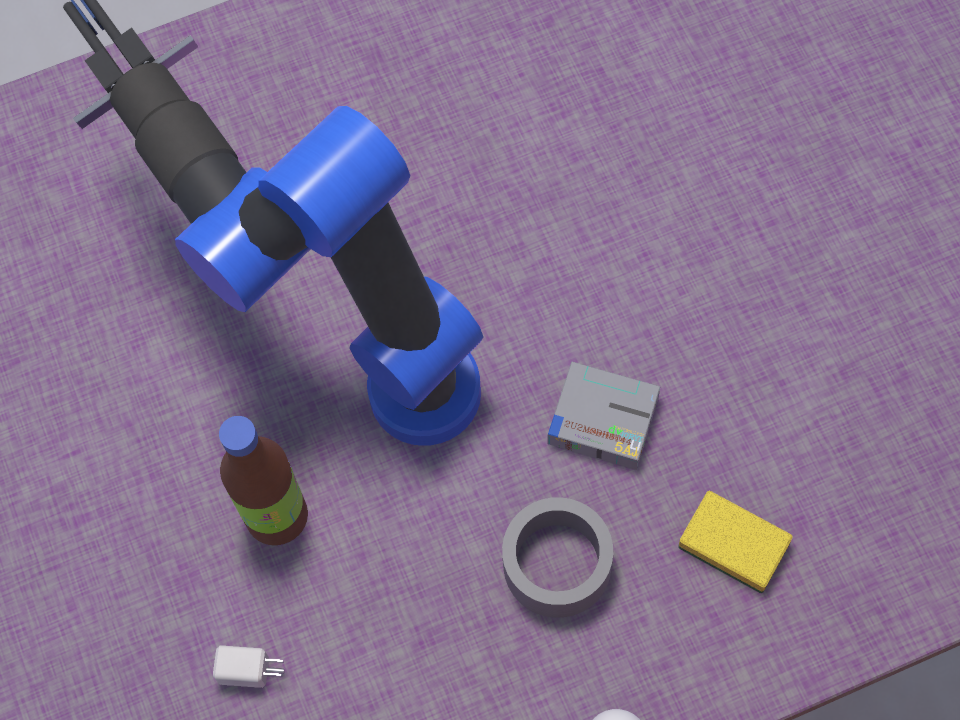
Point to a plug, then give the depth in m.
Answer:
(243, 666), 1.583 m

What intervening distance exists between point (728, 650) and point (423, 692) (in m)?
0.28

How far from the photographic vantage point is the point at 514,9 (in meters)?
1.87

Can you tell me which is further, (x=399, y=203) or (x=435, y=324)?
(x=399, y=203)

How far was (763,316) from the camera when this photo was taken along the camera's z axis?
5.673 feet

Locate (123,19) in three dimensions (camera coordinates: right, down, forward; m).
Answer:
(-0.593, -0.566, 2.935)

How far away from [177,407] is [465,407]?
284 millimetres

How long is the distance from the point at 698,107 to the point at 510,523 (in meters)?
0.50

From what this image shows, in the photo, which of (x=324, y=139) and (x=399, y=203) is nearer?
(x=324, y=139)

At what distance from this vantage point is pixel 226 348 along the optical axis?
1736mm

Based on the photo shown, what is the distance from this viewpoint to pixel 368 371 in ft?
5.26

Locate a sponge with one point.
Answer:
[735,541]

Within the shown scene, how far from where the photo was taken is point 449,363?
157.0cm

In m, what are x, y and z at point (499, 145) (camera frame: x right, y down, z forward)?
(0.020, -0.220, 1.810)

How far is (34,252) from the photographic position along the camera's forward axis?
1.78 m

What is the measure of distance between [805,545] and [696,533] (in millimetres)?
106

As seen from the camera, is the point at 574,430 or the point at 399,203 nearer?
the point at 574,430

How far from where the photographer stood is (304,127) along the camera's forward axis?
5.990ft

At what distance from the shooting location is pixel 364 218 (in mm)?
1388
